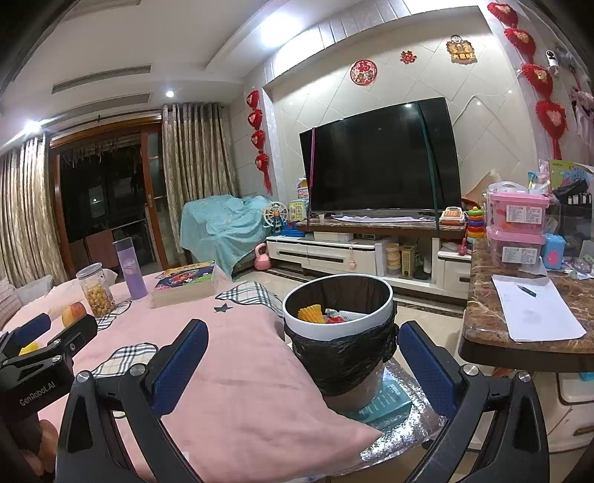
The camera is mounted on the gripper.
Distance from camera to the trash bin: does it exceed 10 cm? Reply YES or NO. YES.
